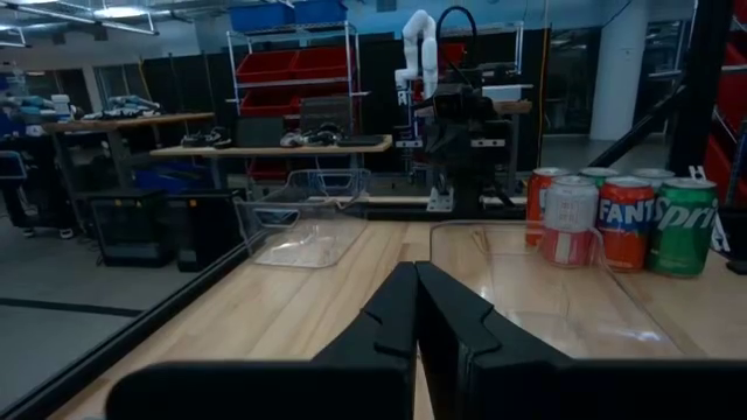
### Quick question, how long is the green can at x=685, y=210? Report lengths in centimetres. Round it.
13 centimetres.

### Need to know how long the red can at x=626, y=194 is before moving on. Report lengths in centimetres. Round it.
Around 13 centimetres long.

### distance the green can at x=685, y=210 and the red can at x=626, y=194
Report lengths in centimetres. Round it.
I get 7 centimetres.

